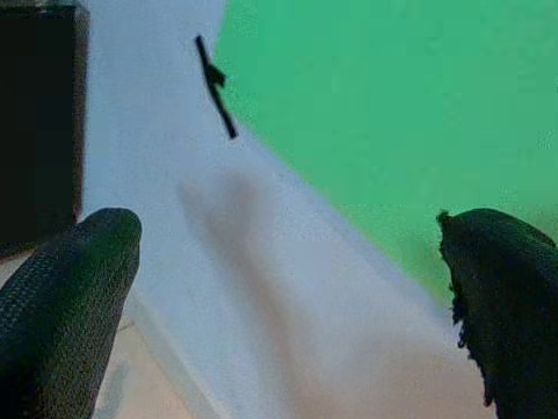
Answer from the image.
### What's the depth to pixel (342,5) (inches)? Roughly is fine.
15 in.

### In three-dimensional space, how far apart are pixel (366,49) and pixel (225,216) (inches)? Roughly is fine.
12 in.

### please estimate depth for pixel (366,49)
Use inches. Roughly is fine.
14 in.

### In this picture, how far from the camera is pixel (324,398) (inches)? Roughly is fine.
22 in.

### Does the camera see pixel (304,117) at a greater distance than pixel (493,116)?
Yes.

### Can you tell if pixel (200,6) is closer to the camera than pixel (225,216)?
Yes.

